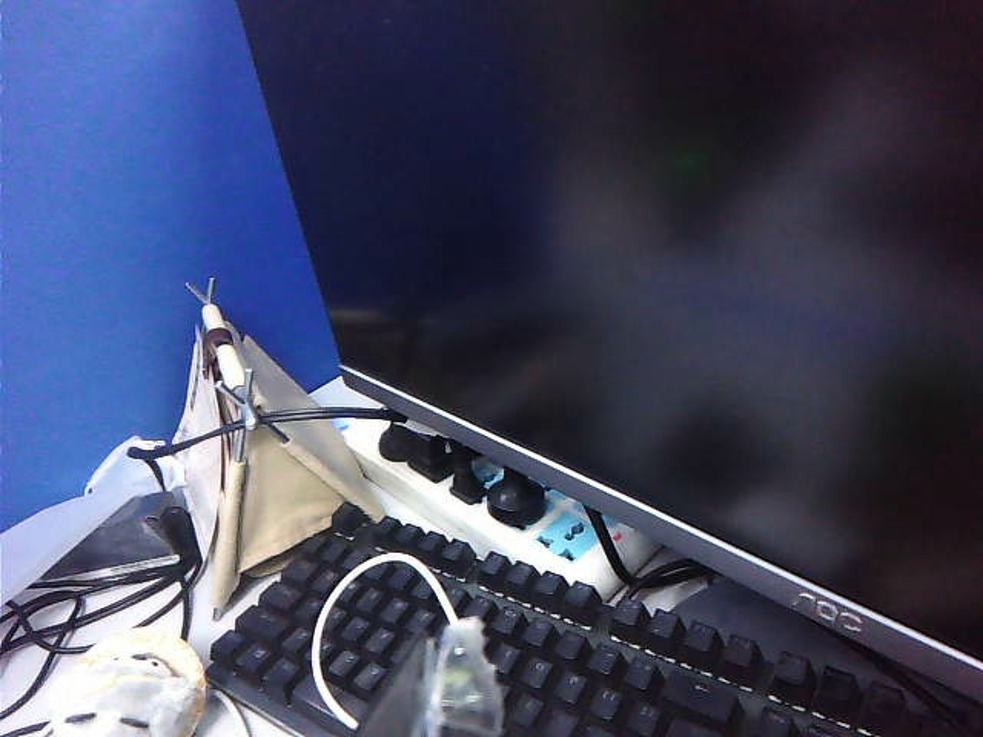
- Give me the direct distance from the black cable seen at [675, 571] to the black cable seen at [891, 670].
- 122 mm.
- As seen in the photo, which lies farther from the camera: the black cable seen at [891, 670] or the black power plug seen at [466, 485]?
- The black power plug.
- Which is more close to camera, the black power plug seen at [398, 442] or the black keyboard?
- The black keyboard.
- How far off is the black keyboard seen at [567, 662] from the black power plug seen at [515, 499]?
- 119 mm.
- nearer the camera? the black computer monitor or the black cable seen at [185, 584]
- The black computer monitor.
